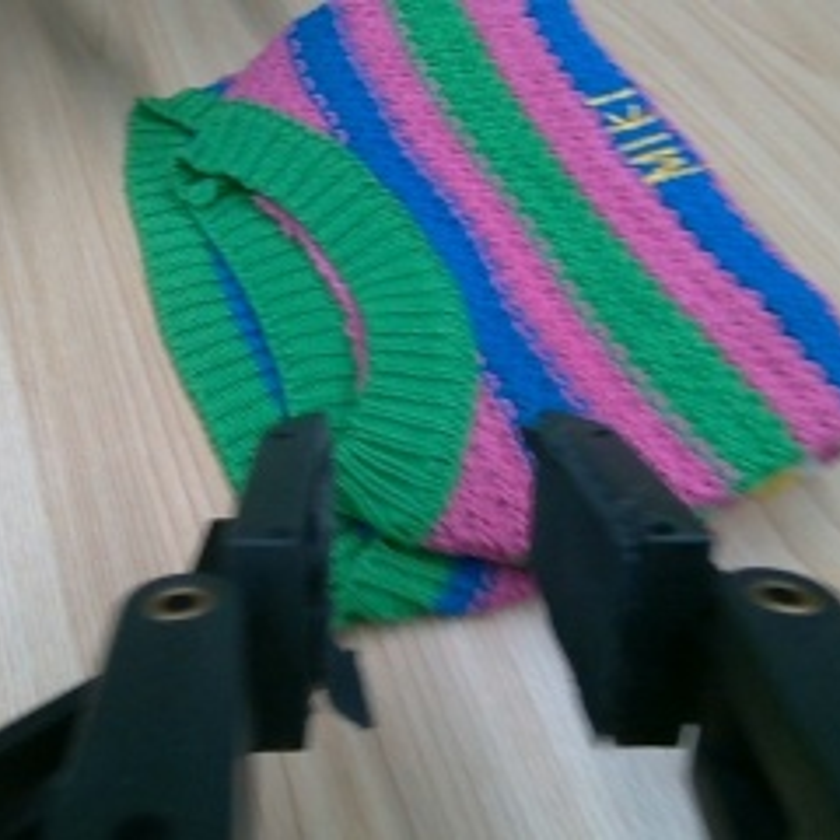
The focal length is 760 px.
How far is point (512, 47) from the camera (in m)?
0.193
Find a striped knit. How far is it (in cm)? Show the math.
Position in the image: (456, 253)
Opposite edges: (205, 418), (706, 168)
Apparent size = √((706 - 205)² + (418 - 168)²) = 560 px
Physical size ≈ 12.6 cm
Distance from the camera = focal length · physical size / apparent size = 760 · 12.6 / 560 = 17.1 cm
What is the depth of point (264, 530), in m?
0.075
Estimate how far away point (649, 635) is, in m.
0.074
